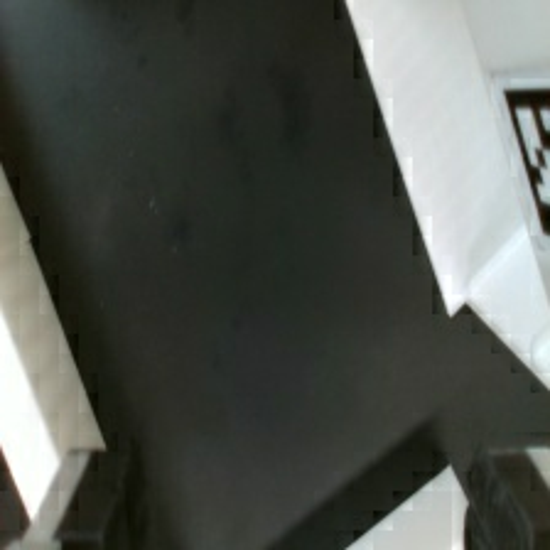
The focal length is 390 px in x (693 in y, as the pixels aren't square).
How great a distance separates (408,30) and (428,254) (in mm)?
59

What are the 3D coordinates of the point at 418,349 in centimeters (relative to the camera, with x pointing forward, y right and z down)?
(19.1, 6.9, 2.2)

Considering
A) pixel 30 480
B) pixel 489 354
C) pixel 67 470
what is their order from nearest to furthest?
pixel 67 470 < pixel 30 480 < pixel 489 354

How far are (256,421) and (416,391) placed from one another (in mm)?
80

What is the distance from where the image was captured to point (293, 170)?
179 mm

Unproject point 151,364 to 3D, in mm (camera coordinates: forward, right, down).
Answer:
(190, -63, 26)

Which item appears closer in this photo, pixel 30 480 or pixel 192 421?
pixel 30 480

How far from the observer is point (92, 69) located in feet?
0.56

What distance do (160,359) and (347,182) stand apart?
10.2 cm

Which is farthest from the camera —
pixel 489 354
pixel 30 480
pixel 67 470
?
pixel 489 354

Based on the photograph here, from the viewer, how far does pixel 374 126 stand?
0.18 m

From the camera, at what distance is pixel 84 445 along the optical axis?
0.18 m

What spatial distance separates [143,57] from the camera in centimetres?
17.2

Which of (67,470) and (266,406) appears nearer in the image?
(67,470)

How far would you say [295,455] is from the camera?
197 mm

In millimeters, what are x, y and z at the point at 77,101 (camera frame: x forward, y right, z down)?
(174, -90, -42)

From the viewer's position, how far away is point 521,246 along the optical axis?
0.583 ft

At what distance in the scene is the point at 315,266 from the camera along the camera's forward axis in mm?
185

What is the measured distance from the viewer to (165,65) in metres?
0.17

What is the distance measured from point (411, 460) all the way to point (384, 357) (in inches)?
1.37

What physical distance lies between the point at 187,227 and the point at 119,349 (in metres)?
0.05

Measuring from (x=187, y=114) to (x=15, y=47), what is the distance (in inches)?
3.01
